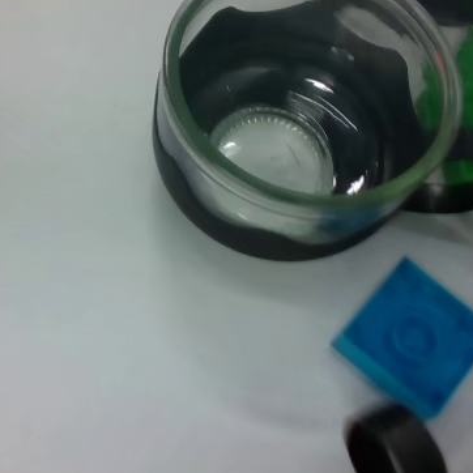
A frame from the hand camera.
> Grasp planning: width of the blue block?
3.2 cm
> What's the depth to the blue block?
21.8 cm
